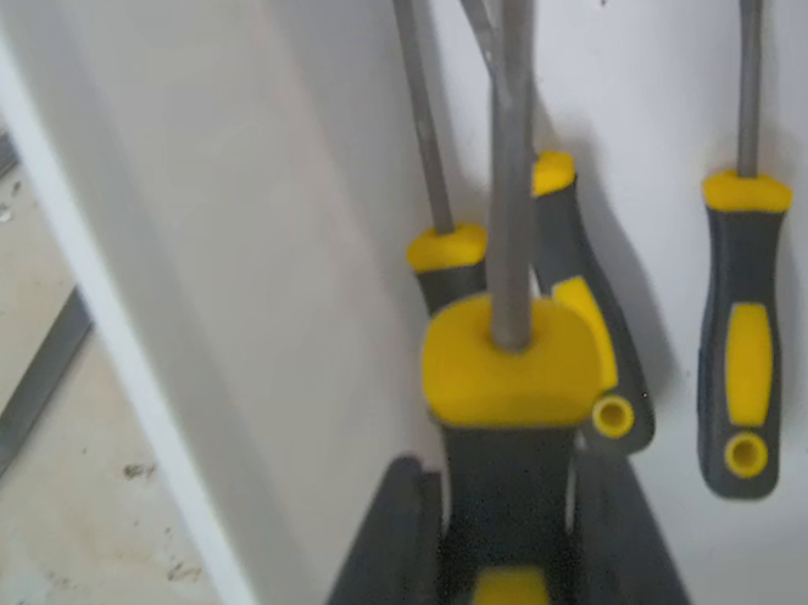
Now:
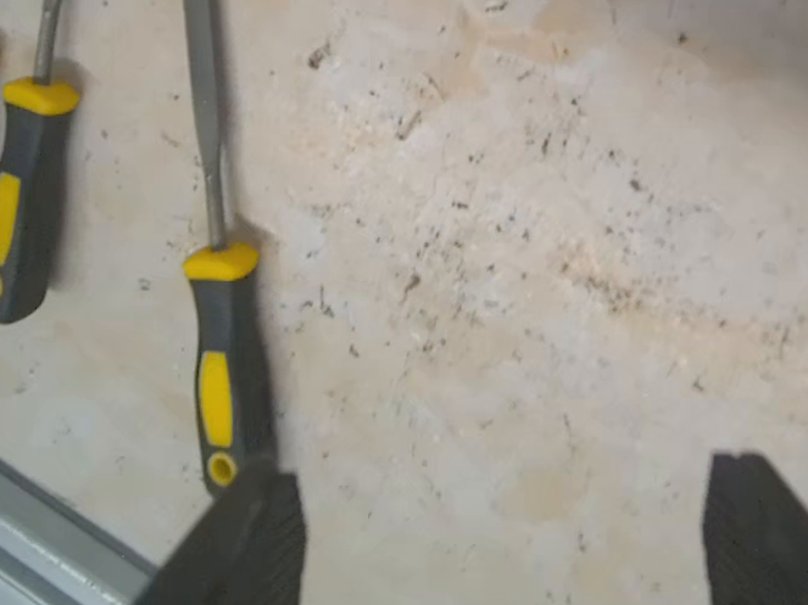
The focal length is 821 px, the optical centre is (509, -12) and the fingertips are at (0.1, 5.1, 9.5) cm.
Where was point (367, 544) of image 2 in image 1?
out of view
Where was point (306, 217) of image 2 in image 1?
[38, 575]
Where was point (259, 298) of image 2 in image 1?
out of view
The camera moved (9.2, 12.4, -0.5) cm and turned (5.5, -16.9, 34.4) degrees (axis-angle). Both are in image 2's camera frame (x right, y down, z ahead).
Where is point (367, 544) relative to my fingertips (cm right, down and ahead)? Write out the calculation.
Same point in image 1: out of view, so can't triangulate
Estimated depth ~ 21.0 cm
Right of the camera ~ -3.6 cm
Down from the camera ~ 13.3 cm
From the fingertips = (right, down, depth) - fingertips = (-3.6, 13.3, 21.0) - (0.1, 5.1, 9.5) = (-3.7, 8.2, 11.5) cm
Between the fingers? no
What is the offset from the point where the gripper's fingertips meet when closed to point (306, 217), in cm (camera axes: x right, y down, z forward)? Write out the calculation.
Same point in image 1: (38, 575)
Lens distortion: small
With the camera's turn undone = (38, 575) rotated by (-5.5, 16.9, -34.4) degrees = (711, 765)
Disparity in y = 765 - 217 = 548 px
Pixels from centre = 765 - (-12) = 777 px
Depth = (focal length * move down - pixels from centre * move ahead) / disparity = (821 * 12.4 - 777 * (-0.5)) / 548 = (10180.4 - (-388.5)) / 548 = 10568.9 / 548 = 19.3 cm
Right of the camera ~ -4.8 cm
Down from the camera ~ 5.0 cm
From the fingertips = (right, down, depth) - fingertips = (-4.8, 5.0, 19.3) - (0.1, 5.1, 9.5) = (-4.9, -0.1, 9.8) cm
Between the fingers? no
